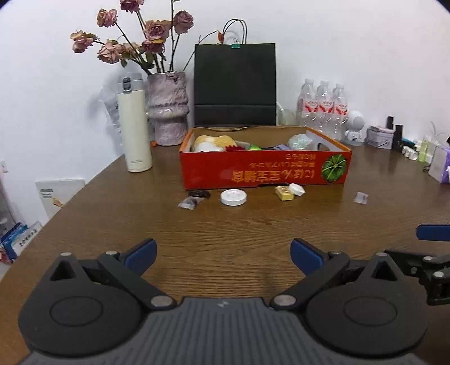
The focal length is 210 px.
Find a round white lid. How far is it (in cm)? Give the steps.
Pixel: (233, 197)
Edges: (220, 197), (247, 197)
Size in the image = 247 - 220 = 27 px
Actual size ≈ 4.2 cm
Depth = focal length · actual size / size in the image = 210 · 4.2 / 27 = 32.7 cm
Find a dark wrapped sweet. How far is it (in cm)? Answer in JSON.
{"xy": [199, 194], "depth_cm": 35.4}
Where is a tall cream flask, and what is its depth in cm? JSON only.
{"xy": [135, 126], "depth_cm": 41.7}
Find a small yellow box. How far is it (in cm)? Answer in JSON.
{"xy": [285, 193], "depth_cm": 33.3}
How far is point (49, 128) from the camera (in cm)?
71.3
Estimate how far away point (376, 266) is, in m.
0.069
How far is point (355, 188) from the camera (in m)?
0.366
